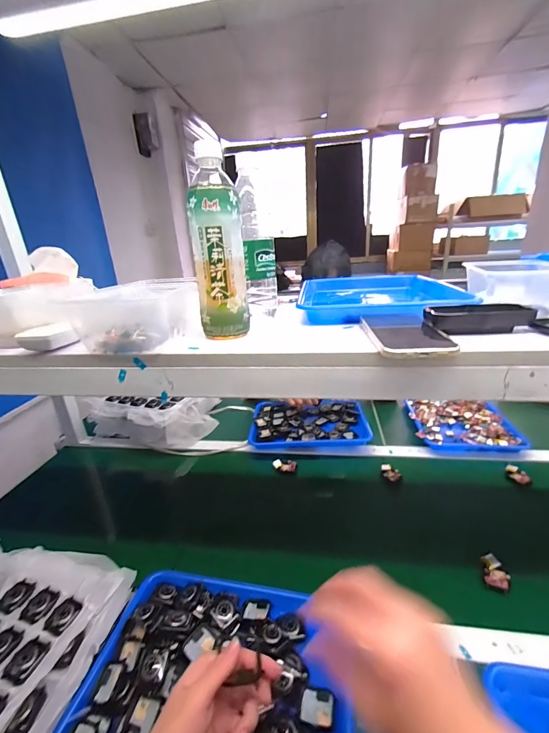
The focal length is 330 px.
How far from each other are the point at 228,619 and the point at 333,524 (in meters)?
0.542

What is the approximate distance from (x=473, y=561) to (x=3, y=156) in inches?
59.93

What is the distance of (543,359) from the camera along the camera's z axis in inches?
13.13

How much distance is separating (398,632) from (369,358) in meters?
0.223

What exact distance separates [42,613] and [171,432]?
1.552 feet

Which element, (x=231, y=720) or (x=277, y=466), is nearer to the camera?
(x=231, y=720)

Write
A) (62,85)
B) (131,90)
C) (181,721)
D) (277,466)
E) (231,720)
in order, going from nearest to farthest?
(181,721) → (231,720) → (277,466) → (62,85) → (131,90)

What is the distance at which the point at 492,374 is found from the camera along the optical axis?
0.336 metres

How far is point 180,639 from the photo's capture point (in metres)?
0.442

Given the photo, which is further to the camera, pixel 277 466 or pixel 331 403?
pixel 331 403

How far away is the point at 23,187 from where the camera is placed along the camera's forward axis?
1.049m

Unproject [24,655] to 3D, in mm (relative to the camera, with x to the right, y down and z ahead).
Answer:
(-323, 373, 423)

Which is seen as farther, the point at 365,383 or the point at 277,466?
the point at 277,466

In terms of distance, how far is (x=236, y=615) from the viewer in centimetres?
47.0

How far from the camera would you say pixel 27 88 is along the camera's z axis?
44.48 inches

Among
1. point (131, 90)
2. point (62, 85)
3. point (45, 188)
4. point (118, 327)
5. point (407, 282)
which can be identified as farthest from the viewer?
point (131, 90)

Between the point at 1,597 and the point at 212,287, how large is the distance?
572mm

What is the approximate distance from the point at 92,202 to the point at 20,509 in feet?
4.750

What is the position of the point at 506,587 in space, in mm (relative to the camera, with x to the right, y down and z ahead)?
(357, 339, 503)

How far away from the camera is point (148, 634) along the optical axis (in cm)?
45.2

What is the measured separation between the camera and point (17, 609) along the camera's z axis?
0.480m

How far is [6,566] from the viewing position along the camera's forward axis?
1.805ft

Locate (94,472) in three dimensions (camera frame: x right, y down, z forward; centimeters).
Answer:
(-57.7, 33.9, 105.1)
